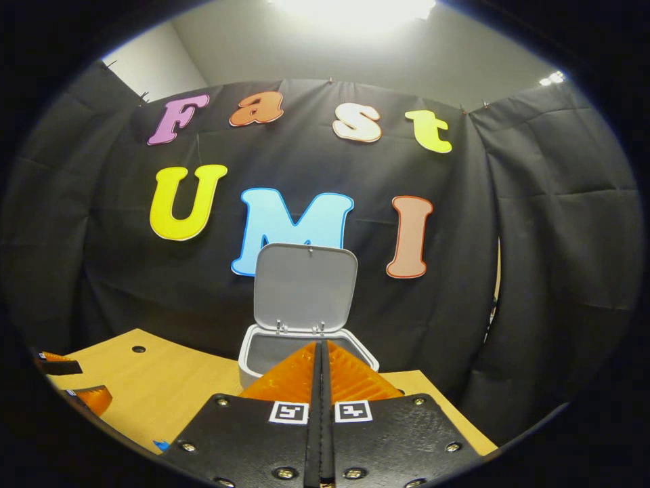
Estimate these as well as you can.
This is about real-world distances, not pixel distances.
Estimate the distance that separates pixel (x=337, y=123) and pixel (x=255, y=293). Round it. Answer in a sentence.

Pixel (x=255, y=293) lies at a distance from pixel (x=337, y=123) of about 69 cm.

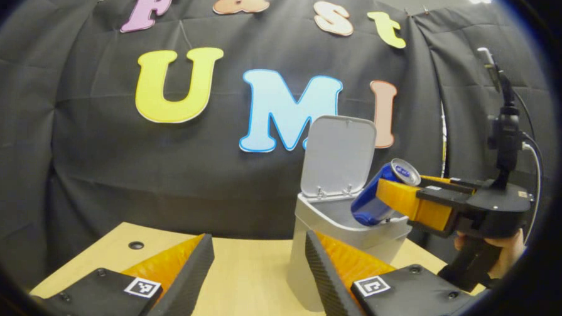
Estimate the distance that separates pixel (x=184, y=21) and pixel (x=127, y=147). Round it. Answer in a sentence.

Pixel (x=127, y=147) lies at a distance from pixel (x=184, y=21) of about 69 cm.

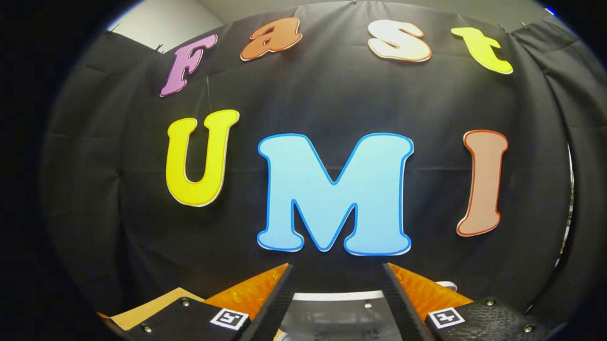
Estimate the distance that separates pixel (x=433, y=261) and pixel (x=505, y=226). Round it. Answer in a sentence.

Pixel (x=505, y=226) lies at a distance from pixel (x=433, y=261) of about 25 cm.

